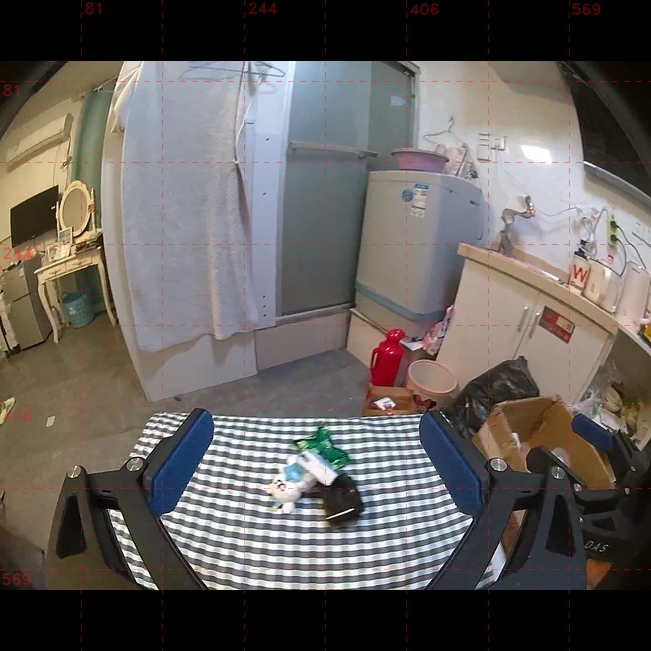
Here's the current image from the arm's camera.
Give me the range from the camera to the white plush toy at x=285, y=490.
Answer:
28.1 centimeters
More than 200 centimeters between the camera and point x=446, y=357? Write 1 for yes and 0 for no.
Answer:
0
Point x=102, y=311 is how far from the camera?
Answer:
186.8 centimeters
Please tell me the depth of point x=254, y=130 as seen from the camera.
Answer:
72.8 centimeters
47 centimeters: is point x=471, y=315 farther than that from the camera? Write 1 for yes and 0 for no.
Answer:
1
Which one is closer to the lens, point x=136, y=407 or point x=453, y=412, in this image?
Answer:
Point x=453, y=412
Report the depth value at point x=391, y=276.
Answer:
111.5 centimeters
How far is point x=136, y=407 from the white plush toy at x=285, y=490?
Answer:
115.4 centimeters
